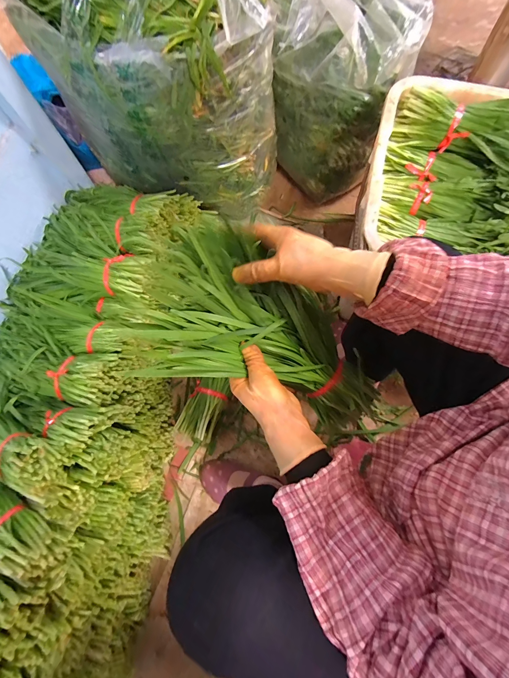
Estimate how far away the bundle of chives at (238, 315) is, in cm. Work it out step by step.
Edge pixels: (129, 327), (376, 395)
Actual span ≈ 36.0 cm
Span in pixels = √((376 - 129)² + (395 - 327)²) = 256 px
Focal length ≈ 290 px
Depth = focal length × actual span / span in pixels = 290 × 36.0 / 256 = 40.8 cm
